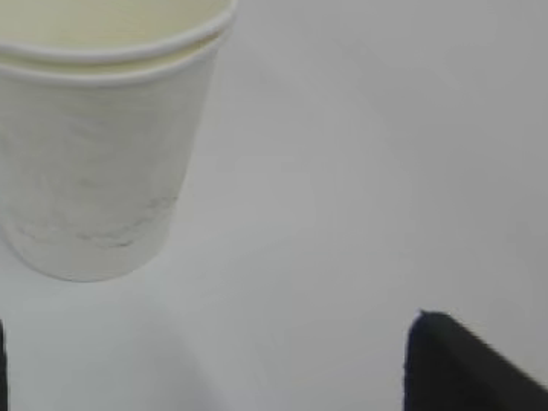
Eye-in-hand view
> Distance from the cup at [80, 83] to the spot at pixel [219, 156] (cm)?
Somewhere around 10.8 cm.
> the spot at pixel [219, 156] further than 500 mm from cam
No
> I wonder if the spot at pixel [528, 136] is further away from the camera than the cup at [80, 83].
Yes
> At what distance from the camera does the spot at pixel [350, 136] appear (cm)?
Around 27.5 cm.
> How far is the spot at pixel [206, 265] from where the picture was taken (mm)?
I'd say 227 mm.
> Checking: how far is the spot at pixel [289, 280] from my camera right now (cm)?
About 22.8 cm from the camera.
